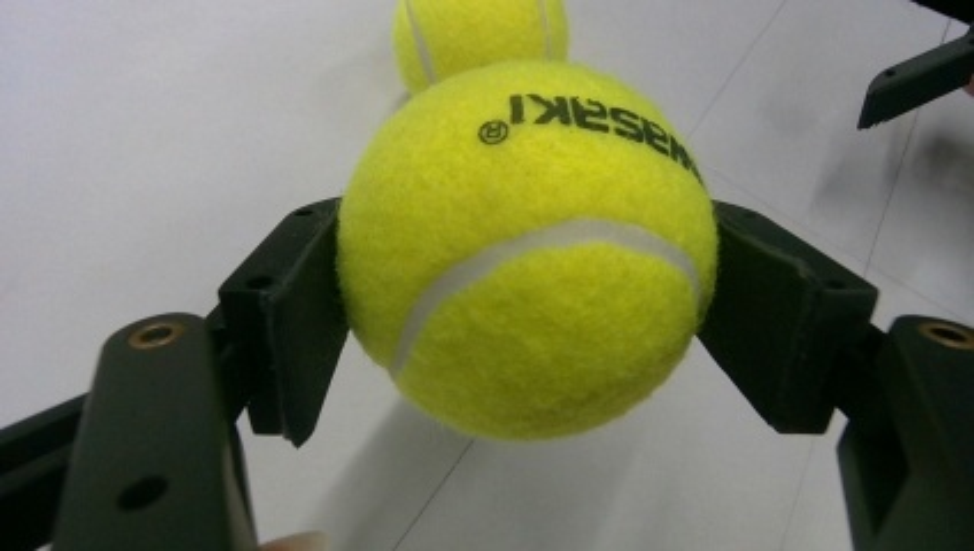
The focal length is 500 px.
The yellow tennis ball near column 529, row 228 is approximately 6 centimeters in width.
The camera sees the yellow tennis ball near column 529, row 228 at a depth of 7 centimeters.
